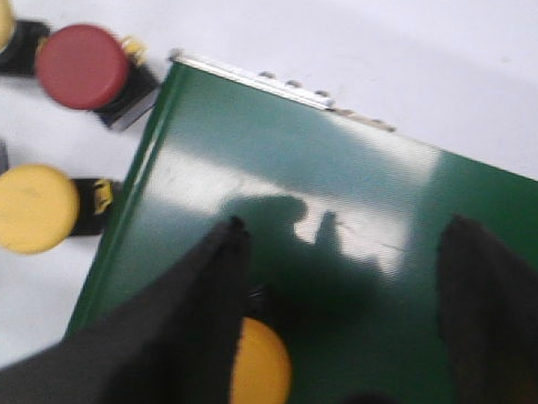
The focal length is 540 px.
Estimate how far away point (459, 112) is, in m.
0.34
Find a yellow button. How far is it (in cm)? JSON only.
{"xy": [32, 195], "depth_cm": 23.2}
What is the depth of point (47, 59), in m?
0.24
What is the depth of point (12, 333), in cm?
29.1
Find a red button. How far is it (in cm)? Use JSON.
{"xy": [82, 62], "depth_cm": 23.8}
